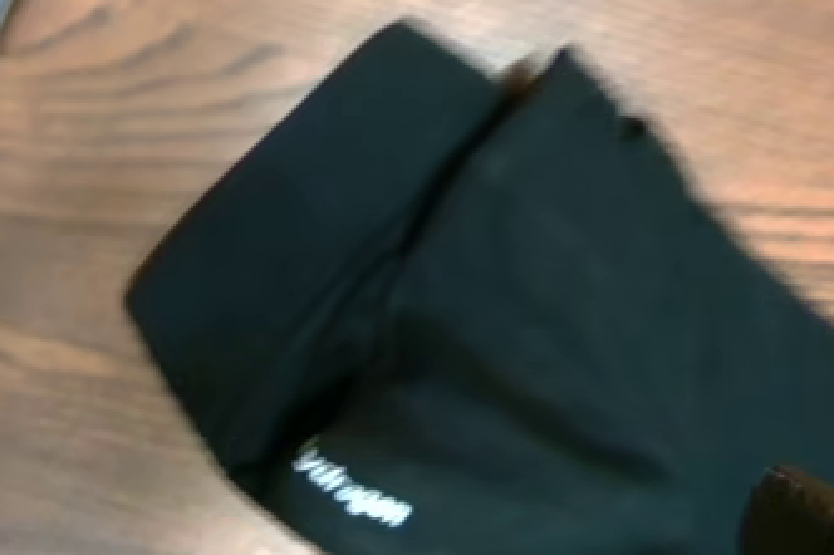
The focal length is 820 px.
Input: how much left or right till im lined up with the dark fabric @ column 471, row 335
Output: right: 3.9 cm
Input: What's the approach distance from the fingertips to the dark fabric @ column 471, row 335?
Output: around 17.8 cm
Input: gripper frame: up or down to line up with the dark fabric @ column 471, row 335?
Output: down
